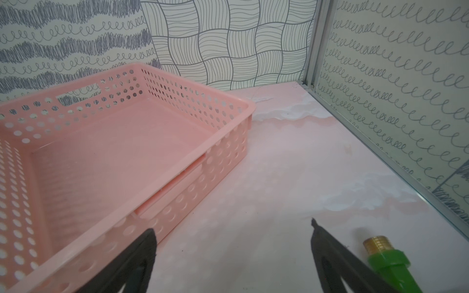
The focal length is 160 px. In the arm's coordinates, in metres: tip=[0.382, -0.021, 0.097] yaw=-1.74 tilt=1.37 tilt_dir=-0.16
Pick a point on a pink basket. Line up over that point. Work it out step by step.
Pink basket: pixel (111, 164)
Where the gripper would land: (239, 285)
Error right in the image ~ -0.196 m
Error up in the image ~ 0.140 m
Image right, in the arm's axes = (cos(yaw), sin(yaw)) = (cos(-1.74), sin(-1.74)) = (-0.168, -0.986)
Image up, in the arm's axes = (-sin(yaw), cos(yaw)) = (0.986, -0.168)
Move = error right * image right + error up * image up = -0.196 * (-0.168, -0.986) + 0.140 * (0.986, -0.168) = (0.171, 0.170) m
Target = tip + move = (0.382, -0.021) + (0.171, 0.170) = (0.553, 0.149) m
Length of the move = sqrt(0.171**2 + 0.170**2) = 0.241 m
Already lined up (within 0.02 m)? 0.241 >= 0.02, so no
